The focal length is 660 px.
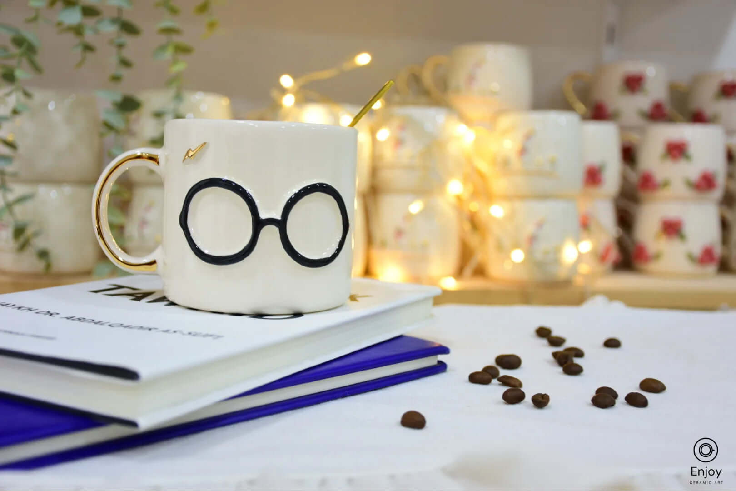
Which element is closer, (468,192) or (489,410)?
(489,410)

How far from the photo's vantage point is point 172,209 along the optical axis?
0.42m

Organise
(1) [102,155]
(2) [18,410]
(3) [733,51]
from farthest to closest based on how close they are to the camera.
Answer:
(3) [733,51] > (1) [102,155] > (2) [18,410]

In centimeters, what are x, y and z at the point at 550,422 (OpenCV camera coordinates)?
(10, 9, 35)

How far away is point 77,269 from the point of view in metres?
0.90

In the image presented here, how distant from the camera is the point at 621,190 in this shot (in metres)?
1.27

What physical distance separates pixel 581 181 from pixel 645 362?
22.7 inches

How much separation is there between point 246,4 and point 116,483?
980 millimetres

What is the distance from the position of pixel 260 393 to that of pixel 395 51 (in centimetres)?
93

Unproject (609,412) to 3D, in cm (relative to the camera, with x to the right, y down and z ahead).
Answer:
(14, 9, 37)

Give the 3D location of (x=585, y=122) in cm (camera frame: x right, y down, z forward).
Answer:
(36, -20, 108)

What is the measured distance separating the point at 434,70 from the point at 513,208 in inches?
12.9

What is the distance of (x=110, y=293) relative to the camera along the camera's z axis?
45cm

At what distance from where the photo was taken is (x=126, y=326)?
0.35 metres

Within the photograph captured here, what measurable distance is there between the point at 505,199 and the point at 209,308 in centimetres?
70

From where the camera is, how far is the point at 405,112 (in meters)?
0.96

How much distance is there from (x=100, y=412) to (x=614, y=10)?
49.9 inches

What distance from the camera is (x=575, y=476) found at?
0.28 m

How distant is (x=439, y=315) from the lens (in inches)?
24.5

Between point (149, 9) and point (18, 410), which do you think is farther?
point (149, 9)

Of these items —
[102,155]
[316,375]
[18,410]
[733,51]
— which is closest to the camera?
[18,410]

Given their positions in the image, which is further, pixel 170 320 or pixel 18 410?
pixel 170 320

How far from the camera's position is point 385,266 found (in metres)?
1.00
